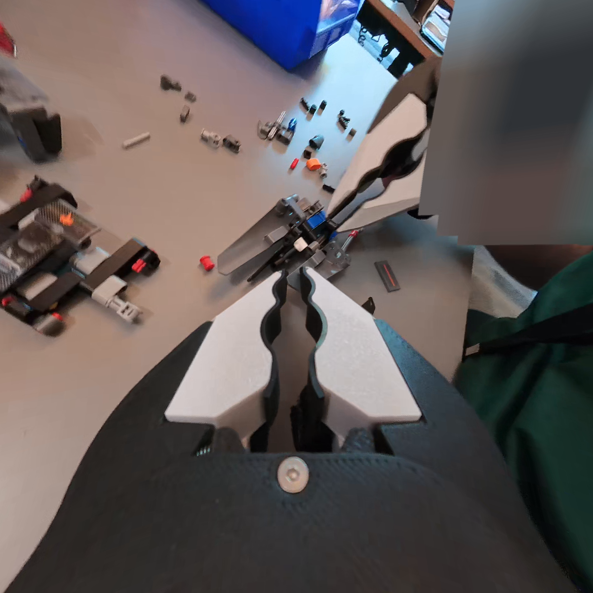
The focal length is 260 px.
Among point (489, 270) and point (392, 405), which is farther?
point (489, 270)

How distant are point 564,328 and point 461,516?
0.733ft

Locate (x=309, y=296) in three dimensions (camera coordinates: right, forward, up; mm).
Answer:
(5, 109, 0)

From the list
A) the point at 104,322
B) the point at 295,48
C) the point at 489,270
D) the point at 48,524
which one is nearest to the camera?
the point at 48,524

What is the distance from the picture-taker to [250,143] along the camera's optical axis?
24.8 cm

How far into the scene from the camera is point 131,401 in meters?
0.066

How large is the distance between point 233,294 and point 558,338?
0.237 m

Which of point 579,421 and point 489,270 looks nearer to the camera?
point 579,421

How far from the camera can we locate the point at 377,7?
3.786ft

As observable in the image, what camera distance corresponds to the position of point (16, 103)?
13.1 centimetres

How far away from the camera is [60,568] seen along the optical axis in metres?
0.038

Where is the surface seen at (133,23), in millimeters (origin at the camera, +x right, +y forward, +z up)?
(-157, 247, 263)

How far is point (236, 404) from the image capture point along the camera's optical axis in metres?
0.065

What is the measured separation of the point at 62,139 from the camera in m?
0.167

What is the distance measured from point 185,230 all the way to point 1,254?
0.089 metres

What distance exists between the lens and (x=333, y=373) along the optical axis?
7.4 centimetres

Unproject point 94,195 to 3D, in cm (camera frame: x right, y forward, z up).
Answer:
(-12.8, 16.1, 6.4)

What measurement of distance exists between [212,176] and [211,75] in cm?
14.4

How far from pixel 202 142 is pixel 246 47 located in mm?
204

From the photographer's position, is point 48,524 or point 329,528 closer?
point 329,528

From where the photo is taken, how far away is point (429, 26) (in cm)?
126.7

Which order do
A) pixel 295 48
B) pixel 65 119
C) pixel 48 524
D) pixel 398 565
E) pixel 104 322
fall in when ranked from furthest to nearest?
1. pixel 295 48
2. pixel 65 119
3. pixel 104 322
4. pixel 48 524
5. pixel 398 565

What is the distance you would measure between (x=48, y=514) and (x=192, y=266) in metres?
0.131
